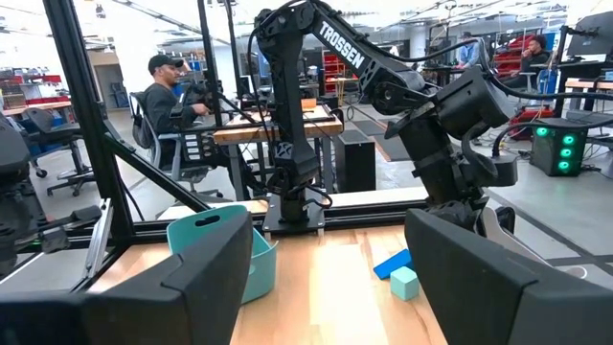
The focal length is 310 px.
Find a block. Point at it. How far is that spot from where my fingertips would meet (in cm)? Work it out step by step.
Where the fingertips would meet: pixel (335, 222), depth ≈ 10.9 cm
Block: pixel (405, 282), depth ≈ 42.2 cm
Forward = object depth - fingertip depth = 42.2 - 10.9 = 31.3 cm
Right of the fingertips ≈ 12.7 cm
Down from the fingertips ≈ 13.5 cm
Straight-line distance = √(forward² + right² + down²) = √(31.3² + 12.7² + 13.5²) = 36.4 cm
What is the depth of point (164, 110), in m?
1.95
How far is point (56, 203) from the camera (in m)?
3.12
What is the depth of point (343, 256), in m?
0.54
